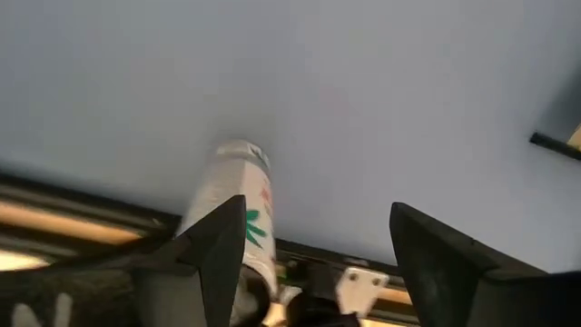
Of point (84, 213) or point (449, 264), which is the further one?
point (84, 213)

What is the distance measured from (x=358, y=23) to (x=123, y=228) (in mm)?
261

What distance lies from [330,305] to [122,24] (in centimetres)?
28.5

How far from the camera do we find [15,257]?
0.248 metres

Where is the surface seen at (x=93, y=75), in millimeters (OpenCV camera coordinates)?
(-153, -68, 222)

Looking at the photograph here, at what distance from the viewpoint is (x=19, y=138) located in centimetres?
23.4

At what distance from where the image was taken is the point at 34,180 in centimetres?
24.7

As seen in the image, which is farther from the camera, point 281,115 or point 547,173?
point 547,173

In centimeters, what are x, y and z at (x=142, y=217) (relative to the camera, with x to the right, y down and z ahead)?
(-13.4, 4.6, 26.0)

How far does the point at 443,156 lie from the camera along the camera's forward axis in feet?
0.910

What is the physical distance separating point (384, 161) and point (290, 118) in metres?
0.096

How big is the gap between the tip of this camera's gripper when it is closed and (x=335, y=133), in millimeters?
157

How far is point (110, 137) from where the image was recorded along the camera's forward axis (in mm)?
240

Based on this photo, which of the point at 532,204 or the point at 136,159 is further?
the point at 532,204

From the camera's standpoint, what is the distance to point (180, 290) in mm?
54

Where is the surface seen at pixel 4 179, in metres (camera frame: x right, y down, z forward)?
(-0.238, 0.012, 0.240)

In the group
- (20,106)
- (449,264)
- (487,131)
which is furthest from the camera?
(487,131)

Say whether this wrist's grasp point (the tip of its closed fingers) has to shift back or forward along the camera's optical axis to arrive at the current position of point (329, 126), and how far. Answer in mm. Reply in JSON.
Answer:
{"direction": "forward", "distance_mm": 145}

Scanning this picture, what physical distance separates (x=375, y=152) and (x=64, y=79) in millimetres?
258

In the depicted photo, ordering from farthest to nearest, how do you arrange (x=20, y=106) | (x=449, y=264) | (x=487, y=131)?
(x=487, y=131) → (x=20, y=106) → (x=449, y=264)

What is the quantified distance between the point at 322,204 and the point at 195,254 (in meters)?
0.223

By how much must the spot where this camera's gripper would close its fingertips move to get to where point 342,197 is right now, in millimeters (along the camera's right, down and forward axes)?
(36, 12, 171)

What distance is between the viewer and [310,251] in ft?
0.973

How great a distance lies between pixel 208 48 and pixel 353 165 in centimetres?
15.6

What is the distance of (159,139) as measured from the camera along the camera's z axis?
0.244 meters

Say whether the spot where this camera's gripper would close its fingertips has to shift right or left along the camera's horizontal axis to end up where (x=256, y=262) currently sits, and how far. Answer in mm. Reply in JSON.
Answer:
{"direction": "left", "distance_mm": 29}

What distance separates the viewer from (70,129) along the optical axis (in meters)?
0.234
